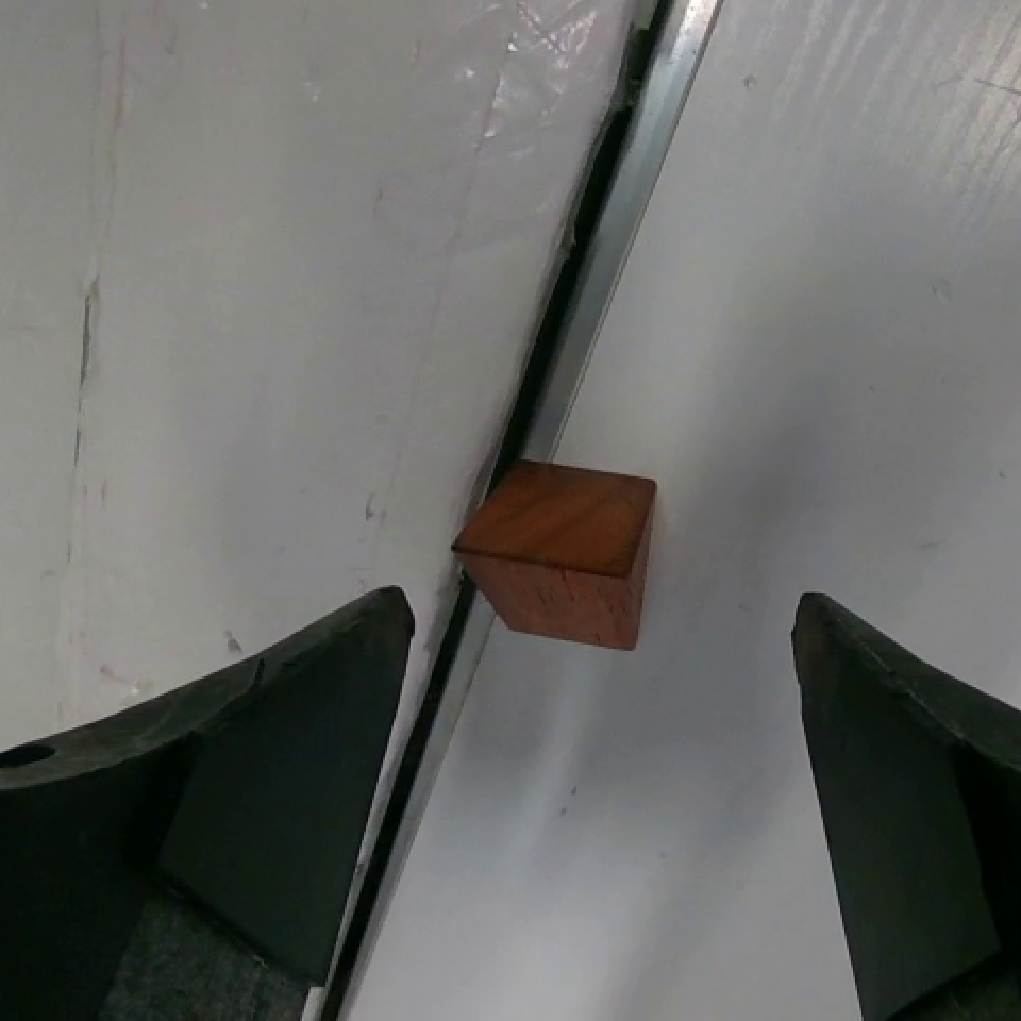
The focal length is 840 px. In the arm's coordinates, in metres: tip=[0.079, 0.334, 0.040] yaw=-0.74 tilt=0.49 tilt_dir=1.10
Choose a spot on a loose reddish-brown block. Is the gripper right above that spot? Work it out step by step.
Loose reddish-brown block: pixel (562, 549)
Where the gripper would land: (598, 609)
Gap right in the picture ≈ -0.005 m
Gap up in the picture ≈ 0.014 m
Picture right, in the arm's axes = (cos(yaw), sin(yaw)) = (cos(-0.74), sin(-0.74)) = (0.738, -0.674)
Picture up, in the arm's axes = (-sin(yaw), cos(yaw)) = (0.674, 0.738)
Move = gap right × picture right + gap up × picture up = -0.005 × (0.738, -0.674) + 0.014 × (0.674, 0.738) = (0.006, 0.014) m
New position = tip + move = (0.079, 0.334) + (0.006, 0.014) = (0.085, 0.348) m
Distance to move = √(0.006² + 0.014²) = 0.015 m
Lined up (within 0.02 m)? 0.015 < 0.02, so yes
